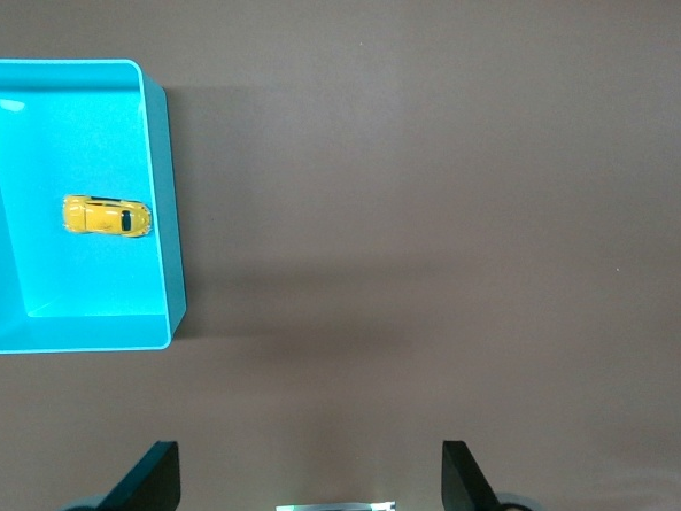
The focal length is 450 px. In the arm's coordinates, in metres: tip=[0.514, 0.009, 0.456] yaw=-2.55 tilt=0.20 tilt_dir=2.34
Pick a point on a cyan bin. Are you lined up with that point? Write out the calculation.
Cyan bin: at (162, 207)
Where the gripper would land: (319, 230)
Offset right in the picture ≈ -0.182 m
Offset up in the picture ≈ 0.045 m
Picture right, in the arm's axes = (cos(yaw), sin(yaw)) = (cos(-2.55), sin(-2.55)) = (-0.830, -0.558)
Picture up, in the arm's axes = (-sin(yaw), cos(yaw)) = (0.558, -0.830)
Move = offset right × picture right + offset up × picture up = -0.182 × (-0.830, -0.558) + 0.045 × (0.558, -0.830) = (0.176, 0.064) m
Goal = tip + move = (0.514, 0.009) + (0.176, 0.064) = (0.690, 0.073) m
Distance to move = √(0.176² + 0.064²) = 0.187 m
Lined up (within 0.02 m)? 0.187 ≥ 0.02, so no
